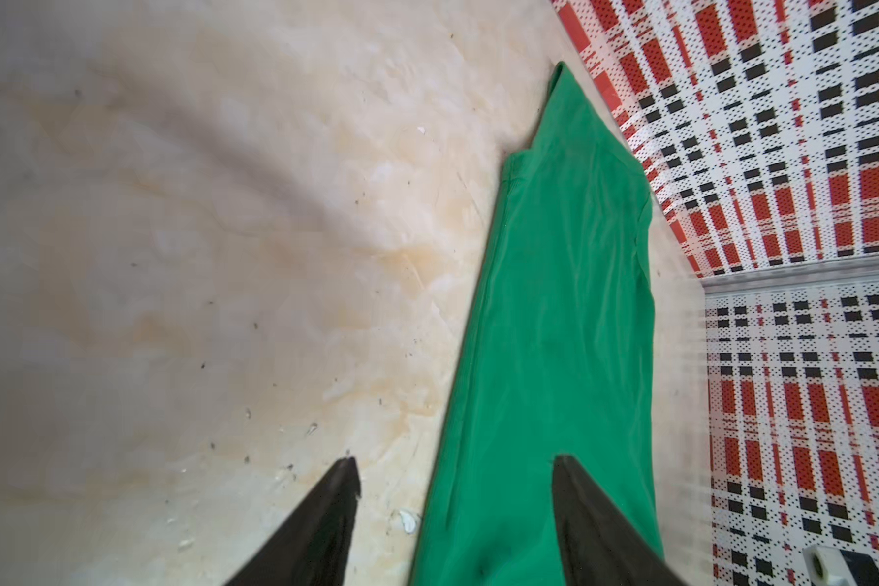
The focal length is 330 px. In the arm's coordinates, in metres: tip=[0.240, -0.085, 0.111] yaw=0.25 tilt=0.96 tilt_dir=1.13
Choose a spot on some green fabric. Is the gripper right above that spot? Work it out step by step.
Green fabric: at (551, 392)
Going straight down, the gripper lands at: (313, 430)
Error right in the picture ≈ 0.209 m
Error up in the picture ≈ 0.007 m
Picture right, in the arm's axes = (cos(yaw), sin(yaw)) = (cos(0.25), sin(0.25)) = (0.969, 0.247)
Picture up, in the arm's axes = (-sin(yaw), cos(yaw)) = (-0.247, 0.969)
Move = error right × picture right + error up × picture up = 0.209 × (0.969, 0.247) + 0.007 × (-0.247, 0.969) = (0.201, 0.058) m
New position = tip + move = (0.240, -0.085) + (0.201, 0.058) = (0.441, -0.027) m
Length of the move = √(0.201² + 0.058²) = 0.209 m
Lined up (within 0.02 m)? 0.209 ≥ 0.02, so no
